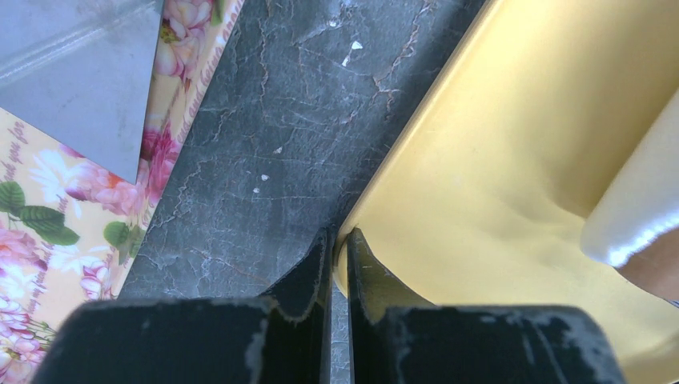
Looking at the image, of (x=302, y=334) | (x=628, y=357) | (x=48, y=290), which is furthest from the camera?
(x=628, y=357)

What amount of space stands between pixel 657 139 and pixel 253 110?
0.14m

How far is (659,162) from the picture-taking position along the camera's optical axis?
0.375 feet

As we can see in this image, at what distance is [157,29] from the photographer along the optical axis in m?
0.10

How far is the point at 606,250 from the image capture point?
132mm

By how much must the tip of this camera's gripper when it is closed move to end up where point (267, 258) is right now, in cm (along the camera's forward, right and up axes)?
(1.2, -3.4, -1.2)

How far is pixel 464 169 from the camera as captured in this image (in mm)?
134

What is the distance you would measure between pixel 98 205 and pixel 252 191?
6.3cm

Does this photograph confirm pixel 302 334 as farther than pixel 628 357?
No

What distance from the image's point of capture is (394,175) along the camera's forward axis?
5.32 inches

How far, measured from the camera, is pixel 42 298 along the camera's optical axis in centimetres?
16.9

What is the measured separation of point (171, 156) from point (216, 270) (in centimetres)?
7.0

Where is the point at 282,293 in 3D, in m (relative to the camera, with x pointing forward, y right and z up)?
(0.082, -0.015, -0.024)

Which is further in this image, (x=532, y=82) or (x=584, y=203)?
(x=584, y=203)

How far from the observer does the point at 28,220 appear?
0.468 ft

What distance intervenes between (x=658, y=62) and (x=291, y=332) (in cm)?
14.4

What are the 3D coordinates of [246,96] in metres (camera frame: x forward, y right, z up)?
(0.121, -0.034, 0.034)

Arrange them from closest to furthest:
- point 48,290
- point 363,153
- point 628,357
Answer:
point 363,153 < point 48,290 < point 628,357

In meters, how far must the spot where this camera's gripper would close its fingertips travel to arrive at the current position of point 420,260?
0.04

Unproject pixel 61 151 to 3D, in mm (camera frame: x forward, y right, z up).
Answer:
(126, -104, 15)

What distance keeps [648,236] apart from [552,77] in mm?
65

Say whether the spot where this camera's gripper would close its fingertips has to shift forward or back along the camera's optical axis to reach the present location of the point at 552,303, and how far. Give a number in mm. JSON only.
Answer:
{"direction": "forward", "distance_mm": 26}

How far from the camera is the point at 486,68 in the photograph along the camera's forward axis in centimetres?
11.4

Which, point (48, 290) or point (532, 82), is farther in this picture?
point (48, 290)

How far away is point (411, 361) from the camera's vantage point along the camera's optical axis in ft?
0.10

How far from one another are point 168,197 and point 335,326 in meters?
0.09

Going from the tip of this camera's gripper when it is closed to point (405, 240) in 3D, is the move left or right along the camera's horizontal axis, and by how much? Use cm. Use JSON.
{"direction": "right", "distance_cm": 2.9}
